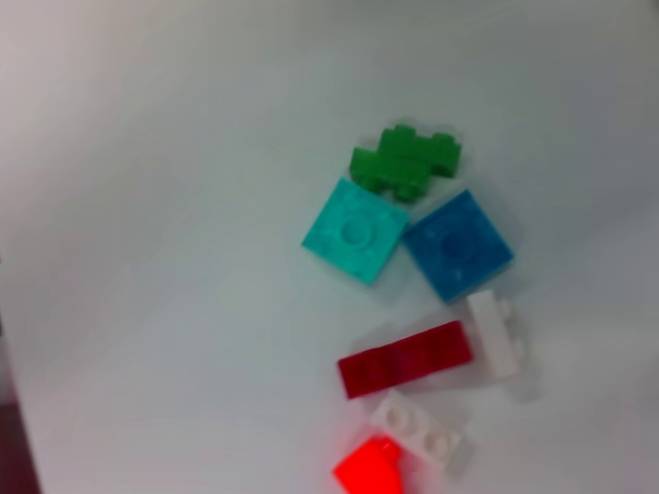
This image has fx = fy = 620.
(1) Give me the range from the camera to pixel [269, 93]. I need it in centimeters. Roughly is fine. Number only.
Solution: 27
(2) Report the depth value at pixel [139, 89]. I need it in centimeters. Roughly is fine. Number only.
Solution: 28
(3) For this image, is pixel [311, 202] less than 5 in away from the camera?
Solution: no
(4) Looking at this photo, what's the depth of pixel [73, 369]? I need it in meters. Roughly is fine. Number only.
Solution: 0.26
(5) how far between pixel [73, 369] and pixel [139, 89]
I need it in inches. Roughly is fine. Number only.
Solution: 5
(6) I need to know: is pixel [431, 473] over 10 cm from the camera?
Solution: yes
